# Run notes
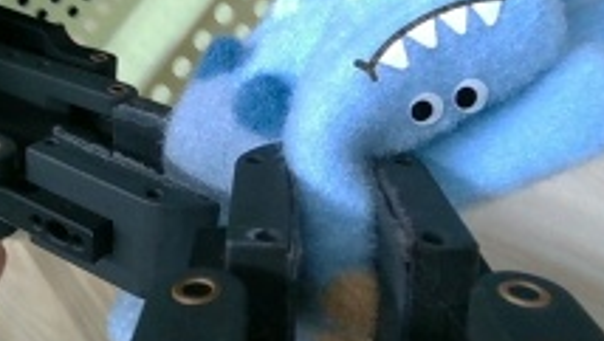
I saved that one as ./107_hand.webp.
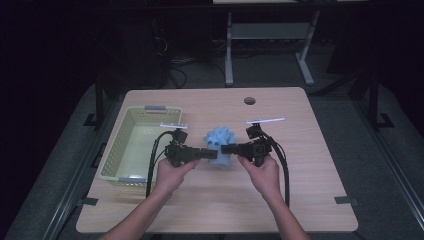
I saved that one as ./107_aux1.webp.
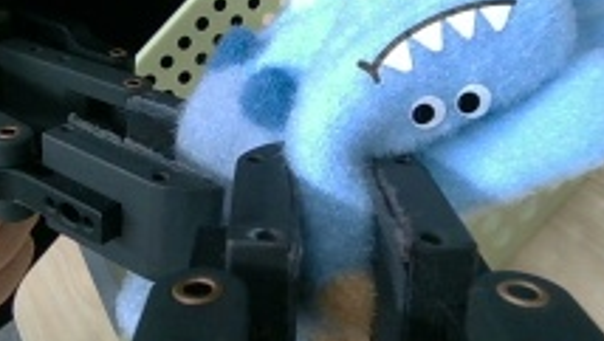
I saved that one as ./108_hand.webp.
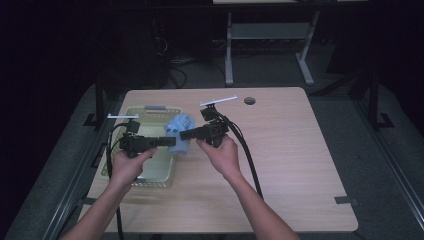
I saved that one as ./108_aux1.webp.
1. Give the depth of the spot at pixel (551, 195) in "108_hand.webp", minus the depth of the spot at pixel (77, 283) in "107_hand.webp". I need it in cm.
-9.2 cm.
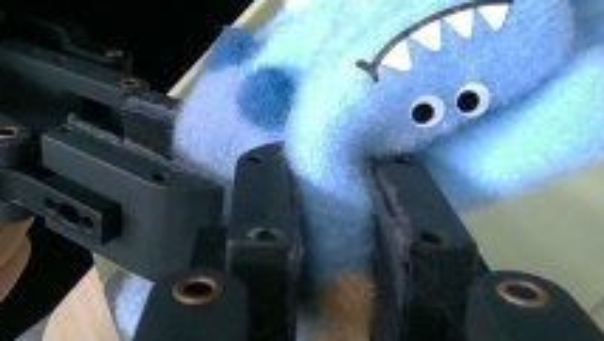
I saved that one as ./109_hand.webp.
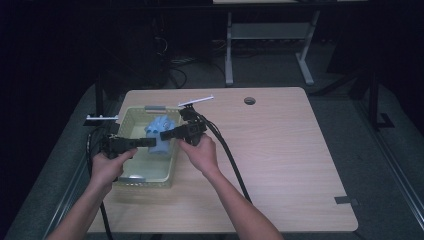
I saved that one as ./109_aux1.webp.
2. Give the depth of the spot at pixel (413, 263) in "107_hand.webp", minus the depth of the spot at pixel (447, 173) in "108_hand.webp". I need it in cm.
-2.3 cm.
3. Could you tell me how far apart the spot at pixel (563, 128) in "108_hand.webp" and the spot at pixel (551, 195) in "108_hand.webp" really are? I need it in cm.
17.7 cm.
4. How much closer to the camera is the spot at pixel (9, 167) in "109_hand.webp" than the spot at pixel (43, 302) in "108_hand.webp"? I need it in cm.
29.6 cm.
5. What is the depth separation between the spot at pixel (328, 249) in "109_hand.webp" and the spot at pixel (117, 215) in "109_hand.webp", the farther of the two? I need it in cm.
3.0 cm.
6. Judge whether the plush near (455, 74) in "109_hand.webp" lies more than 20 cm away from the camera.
No.
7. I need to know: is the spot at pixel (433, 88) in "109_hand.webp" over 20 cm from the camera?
No.
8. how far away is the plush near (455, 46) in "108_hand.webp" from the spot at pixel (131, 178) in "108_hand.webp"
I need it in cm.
6.5 cm.
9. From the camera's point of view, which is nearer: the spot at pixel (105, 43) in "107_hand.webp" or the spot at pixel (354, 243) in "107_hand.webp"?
The spot at pixel (354, 243) in "107_hand.webp".
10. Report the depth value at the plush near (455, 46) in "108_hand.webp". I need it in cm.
8.9 cm.
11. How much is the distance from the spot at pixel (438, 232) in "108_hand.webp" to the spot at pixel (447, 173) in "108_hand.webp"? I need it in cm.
2.3 cm.
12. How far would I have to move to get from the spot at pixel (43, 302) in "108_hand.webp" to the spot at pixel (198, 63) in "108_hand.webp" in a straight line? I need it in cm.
20.5 cm.
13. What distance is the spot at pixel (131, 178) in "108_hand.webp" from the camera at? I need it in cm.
11.8 cm.
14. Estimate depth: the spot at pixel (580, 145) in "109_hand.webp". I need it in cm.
8.9 cm.
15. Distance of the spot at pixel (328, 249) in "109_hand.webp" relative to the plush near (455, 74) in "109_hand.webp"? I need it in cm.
3.1 cm.
